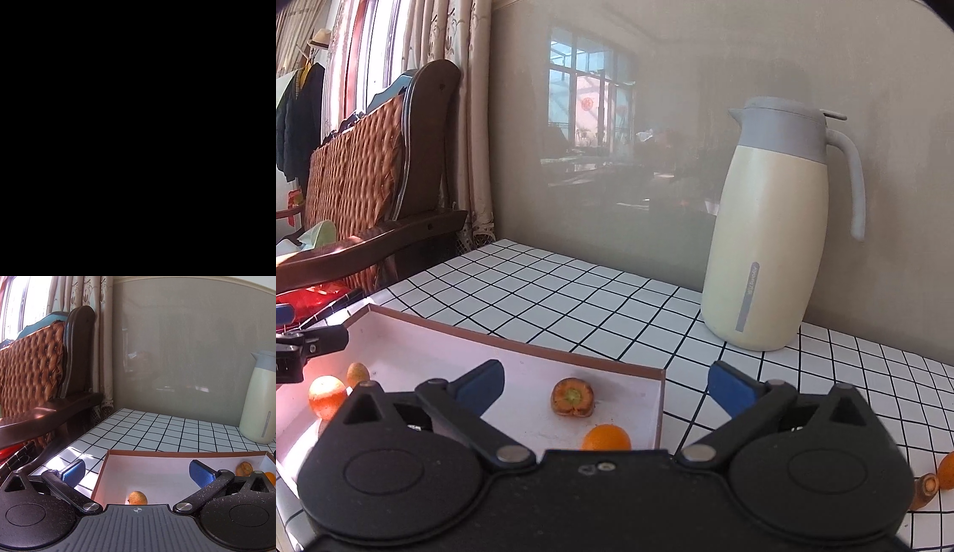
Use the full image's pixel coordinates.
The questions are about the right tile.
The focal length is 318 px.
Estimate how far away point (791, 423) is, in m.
0.076
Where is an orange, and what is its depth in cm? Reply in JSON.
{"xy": [607, 438], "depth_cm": 19.4}
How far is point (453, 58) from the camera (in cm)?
49.5
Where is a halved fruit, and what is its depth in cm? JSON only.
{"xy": [573, 397], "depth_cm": 23.5}
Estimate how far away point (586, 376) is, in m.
0.249
